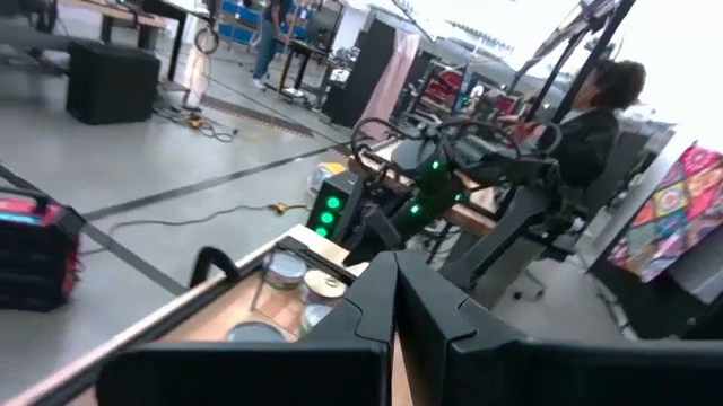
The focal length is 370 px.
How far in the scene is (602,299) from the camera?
379.7cm

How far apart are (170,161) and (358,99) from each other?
3.252m

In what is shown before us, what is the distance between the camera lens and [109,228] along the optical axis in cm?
194.6

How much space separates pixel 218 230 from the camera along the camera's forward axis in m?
2.324

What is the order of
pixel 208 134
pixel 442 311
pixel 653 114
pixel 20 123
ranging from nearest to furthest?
pixel 442 311 → pixel 20 123 → pixel 208 134 → pixel 653 114

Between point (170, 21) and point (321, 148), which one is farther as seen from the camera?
point (321, 148)

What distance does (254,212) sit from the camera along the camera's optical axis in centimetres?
271.1

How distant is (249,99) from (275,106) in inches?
16.12

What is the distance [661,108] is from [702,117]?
0.364 meters

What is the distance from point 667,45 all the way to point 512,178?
4756mm

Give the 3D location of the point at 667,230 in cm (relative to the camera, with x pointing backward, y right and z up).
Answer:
(-338.3, 283.5, -22.8)

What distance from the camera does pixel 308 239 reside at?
91.0cm

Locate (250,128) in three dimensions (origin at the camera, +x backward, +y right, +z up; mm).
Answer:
(-4293, -1333, 921)

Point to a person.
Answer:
[588, 113]

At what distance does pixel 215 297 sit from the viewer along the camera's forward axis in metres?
0.632

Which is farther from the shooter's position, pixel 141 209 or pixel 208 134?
pixel 208 134

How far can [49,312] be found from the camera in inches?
54.73

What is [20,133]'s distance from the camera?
239.1 centimetres
